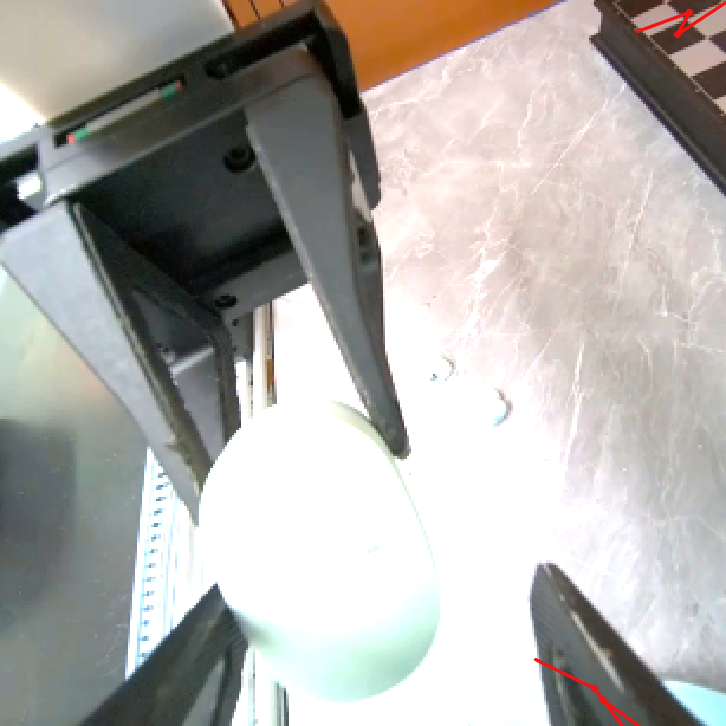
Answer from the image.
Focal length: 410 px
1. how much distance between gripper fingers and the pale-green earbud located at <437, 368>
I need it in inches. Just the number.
10.5
